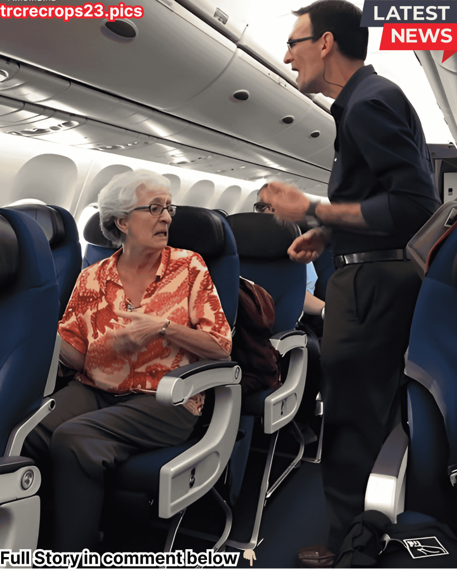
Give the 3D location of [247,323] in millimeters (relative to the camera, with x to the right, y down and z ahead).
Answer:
(85, 169, 2289)

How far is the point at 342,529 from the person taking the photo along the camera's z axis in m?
1.69

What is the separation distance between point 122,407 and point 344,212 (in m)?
0.95

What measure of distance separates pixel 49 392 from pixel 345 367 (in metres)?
0.91

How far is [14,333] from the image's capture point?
1.26 m

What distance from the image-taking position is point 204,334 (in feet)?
5.87

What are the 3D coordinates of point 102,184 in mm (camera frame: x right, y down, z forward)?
(-1431, -1154, 5816)

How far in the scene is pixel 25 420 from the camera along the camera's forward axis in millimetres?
1278

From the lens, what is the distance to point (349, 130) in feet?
5.08

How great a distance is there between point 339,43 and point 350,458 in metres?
1.34

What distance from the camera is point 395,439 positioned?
3.85ft

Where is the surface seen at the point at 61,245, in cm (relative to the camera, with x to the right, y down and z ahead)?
(-73, -18, 223)

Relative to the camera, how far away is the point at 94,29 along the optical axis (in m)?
2.57

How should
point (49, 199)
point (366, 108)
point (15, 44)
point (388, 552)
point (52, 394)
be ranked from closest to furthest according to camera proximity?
point (388, 552) < point (366, 108) < point (52, 394) < point (15, 44) < point (49, 199)

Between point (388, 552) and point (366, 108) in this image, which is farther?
point (366, 108)

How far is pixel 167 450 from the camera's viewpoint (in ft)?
5.31

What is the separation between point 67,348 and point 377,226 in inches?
45.7

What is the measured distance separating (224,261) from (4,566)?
1348 mm

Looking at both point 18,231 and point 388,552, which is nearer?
point 388,552

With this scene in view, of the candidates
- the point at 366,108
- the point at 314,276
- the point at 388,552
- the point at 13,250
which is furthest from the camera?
the point at 314,276

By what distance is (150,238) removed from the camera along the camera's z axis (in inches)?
77.4

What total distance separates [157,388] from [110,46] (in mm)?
2037

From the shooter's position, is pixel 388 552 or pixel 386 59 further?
pixel 386 59
